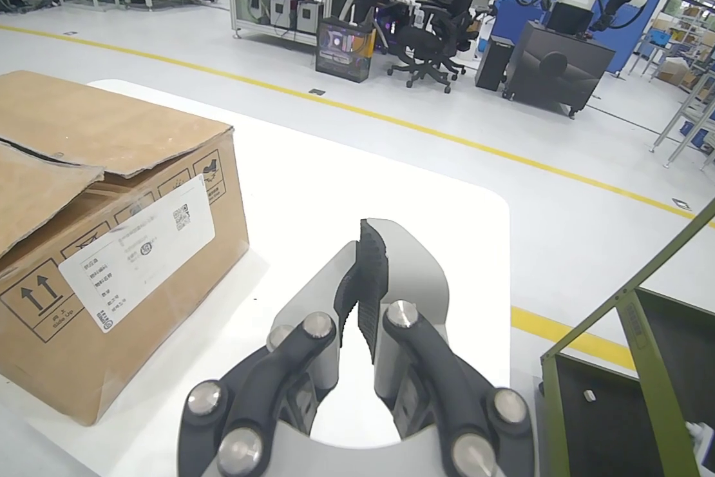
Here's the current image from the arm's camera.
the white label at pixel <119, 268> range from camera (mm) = 225
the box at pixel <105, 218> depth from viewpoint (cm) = 20.3
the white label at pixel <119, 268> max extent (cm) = 12.7
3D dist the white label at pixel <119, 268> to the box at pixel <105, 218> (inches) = 1.7
